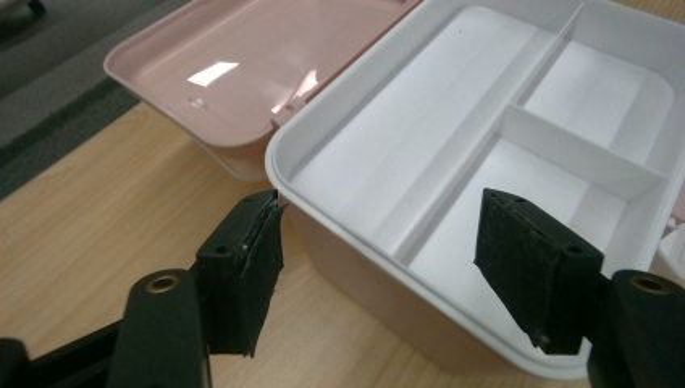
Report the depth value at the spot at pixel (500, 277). It's 3.5 inches away.
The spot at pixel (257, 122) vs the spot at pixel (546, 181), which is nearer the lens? the spot at pixel (546, 181)
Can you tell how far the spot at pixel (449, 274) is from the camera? Around 6.3 inches.
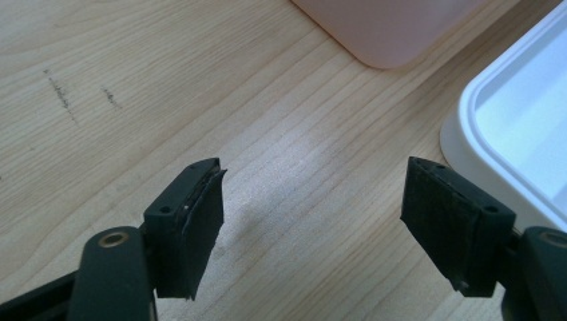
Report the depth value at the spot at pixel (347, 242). It's 5.3 inches away.
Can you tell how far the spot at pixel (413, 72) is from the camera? Around 6.4 inches.
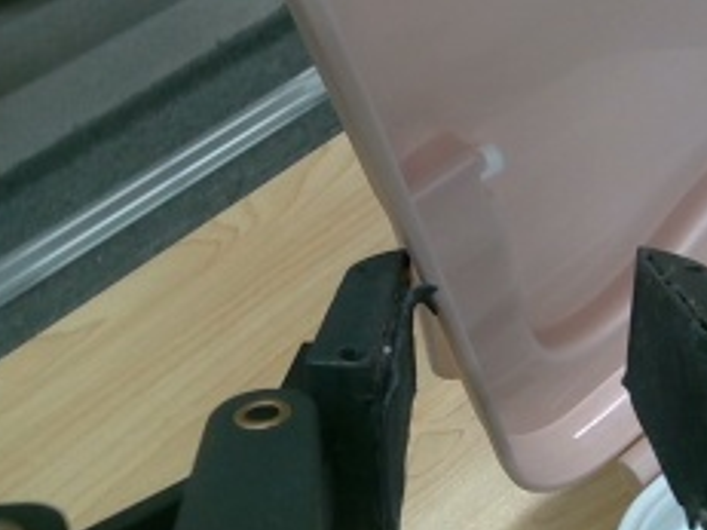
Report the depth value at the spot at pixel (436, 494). It's 11.1 inches away.
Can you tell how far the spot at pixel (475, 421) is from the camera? Around 11.6 inches.
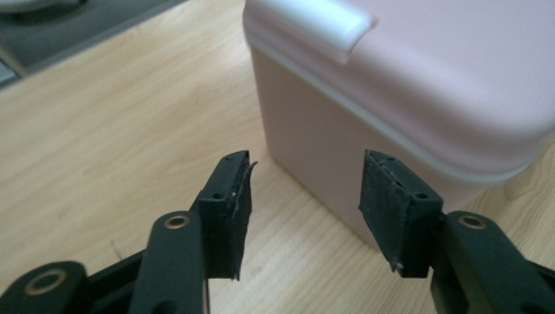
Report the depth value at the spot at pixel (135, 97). It's 12.6 inches away.
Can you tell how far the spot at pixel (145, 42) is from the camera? Around 14.7 inches.
